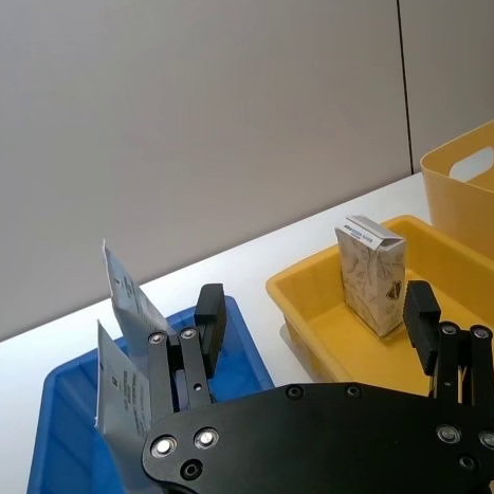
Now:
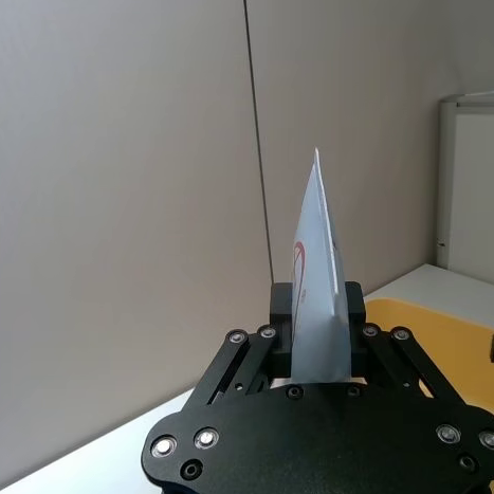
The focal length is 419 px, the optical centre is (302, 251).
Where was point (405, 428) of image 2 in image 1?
on the gripper
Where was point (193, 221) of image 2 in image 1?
[323, 32]
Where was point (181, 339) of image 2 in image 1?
[315, 158]
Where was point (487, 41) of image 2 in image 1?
out of view
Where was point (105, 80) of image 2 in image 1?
out of view
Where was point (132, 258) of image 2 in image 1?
[267, 70]
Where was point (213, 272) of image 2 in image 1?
[344, 90]
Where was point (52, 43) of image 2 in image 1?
out of view
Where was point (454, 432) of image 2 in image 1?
on the gripper
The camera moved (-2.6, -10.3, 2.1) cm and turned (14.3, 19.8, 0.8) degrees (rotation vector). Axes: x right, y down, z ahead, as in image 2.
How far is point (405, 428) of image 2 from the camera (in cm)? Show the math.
Same point in image 1: it moves with the camera, so can't triangulate
Estimated depth ≈ 10.2 cm
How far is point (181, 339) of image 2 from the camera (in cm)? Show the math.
Same point in image 1: (315, 158)
Lens distortion: small
With the camera's turn undone = (315, 158) rotated by (-14.3, -19.8, -0.8) degrees = (166, 264)
Shift in y = 264 - 339 = -75 px
Pixels from centre = 264 - 251 = 13 px
Depth = (focal length × move down - pixels from centre × move ahead) / shift = (419 × (-10.3) - 13 × 2.1) / (-75) = (-4315.7 - 27.3) / (-75) = -4343 / (-75) = 57.9 cm
